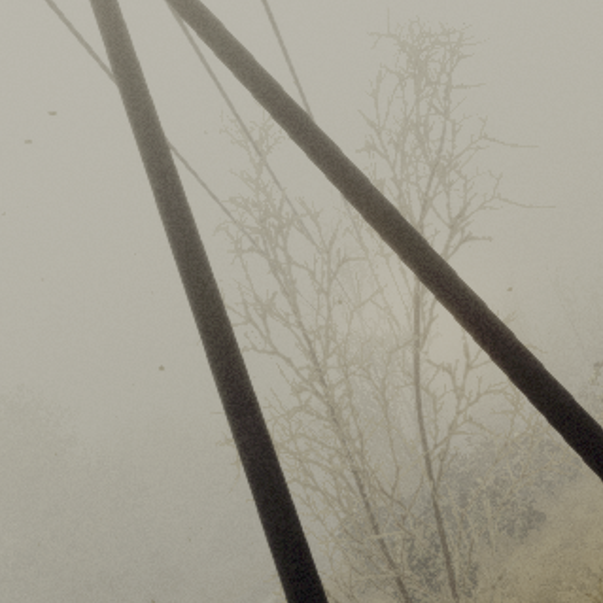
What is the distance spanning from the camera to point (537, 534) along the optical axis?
18.4 metres

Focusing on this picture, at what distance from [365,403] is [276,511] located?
82.9 ft

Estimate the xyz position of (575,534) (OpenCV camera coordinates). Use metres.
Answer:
(8.10, 6.84, 16.75)

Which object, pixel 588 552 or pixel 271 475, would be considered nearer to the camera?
pixel 271 475

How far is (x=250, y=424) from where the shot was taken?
14.7 ft

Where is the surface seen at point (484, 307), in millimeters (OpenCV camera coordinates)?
(1361, 42, 4278)

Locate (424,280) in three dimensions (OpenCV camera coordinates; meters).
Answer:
(0.95, -0.16, 4.45)

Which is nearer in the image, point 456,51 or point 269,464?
point 269,464

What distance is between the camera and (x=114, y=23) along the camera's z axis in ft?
17.9

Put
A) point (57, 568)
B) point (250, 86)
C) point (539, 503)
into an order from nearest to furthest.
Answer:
point (250, 86) → point (539, 503) → point (57, 568)

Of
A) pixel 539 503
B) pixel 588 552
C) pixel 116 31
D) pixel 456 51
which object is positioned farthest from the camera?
pixel 539 503

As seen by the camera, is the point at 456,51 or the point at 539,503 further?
the point at 539,503

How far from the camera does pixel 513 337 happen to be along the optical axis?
13.7 feet

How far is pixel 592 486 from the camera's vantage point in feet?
67.5

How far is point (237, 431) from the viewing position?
4504mm

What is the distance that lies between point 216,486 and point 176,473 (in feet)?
13.0

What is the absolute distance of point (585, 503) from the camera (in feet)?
63.7
